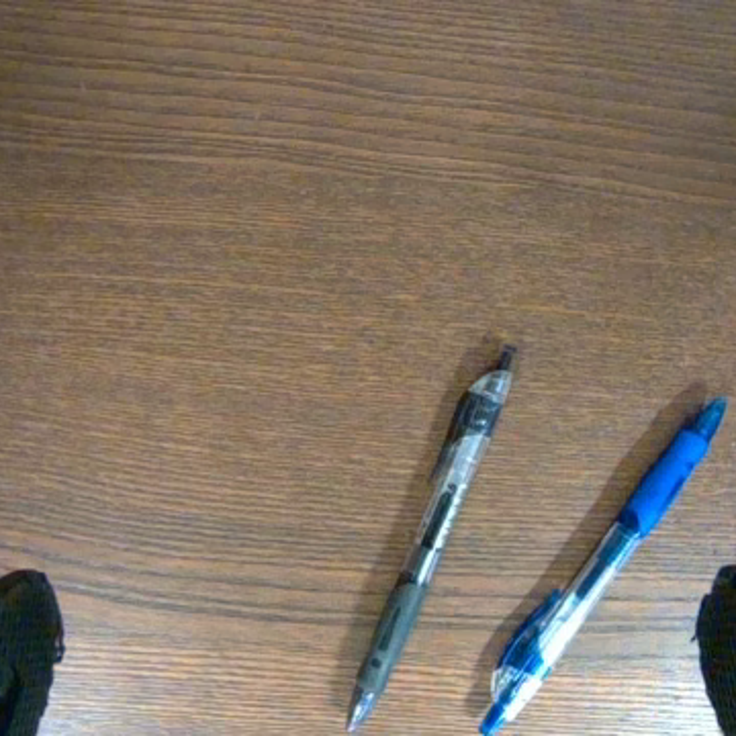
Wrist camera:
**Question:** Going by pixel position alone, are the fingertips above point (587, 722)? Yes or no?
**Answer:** Yes.

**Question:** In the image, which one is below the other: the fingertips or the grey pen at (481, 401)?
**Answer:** The fingertips appear below the grey pen at (481, 401) in the image.

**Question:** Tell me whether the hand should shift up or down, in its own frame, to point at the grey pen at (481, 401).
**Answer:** In the tool frame, the vertical direction toward the grey pen at (481, 401) is down.

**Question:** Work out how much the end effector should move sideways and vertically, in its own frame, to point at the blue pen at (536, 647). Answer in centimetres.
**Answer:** Aligning the claw with the blue pen at (536, 647) in the end effector's frame takes 5.2 centimetres right and 11.6 centimetres down.

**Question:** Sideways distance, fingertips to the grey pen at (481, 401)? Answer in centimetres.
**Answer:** The sideways correction needed to align the end effector with the grey pen at (481, 401) is 3.3 centimetres right.

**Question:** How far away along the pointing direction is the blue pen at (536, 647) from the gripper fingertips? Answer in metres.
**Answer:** In the gripper's forward direction, the gap from the tips to the blue pen at (536, 647) measures 0.094 metres.

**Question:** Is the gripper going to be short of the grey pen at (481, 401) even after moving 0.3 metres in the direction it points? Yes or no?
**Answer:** No.

